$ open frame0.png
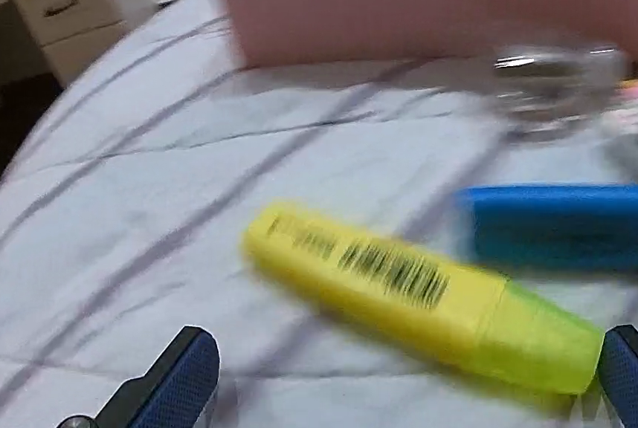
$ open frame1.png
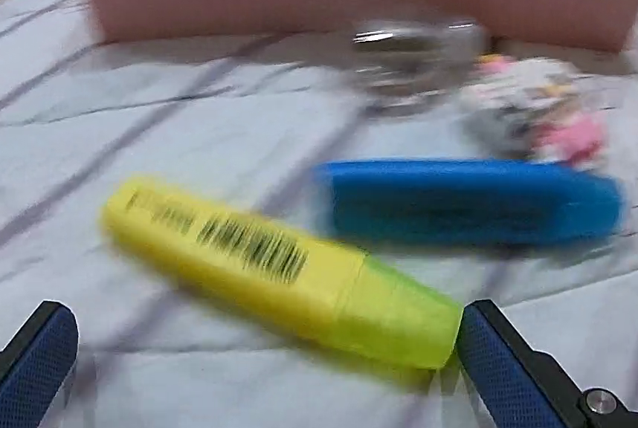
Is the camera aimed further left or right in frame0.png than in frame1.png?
left
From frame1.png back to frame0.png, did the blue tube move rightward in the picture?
yes
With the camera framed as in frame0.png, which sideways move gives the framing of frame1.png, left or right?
right
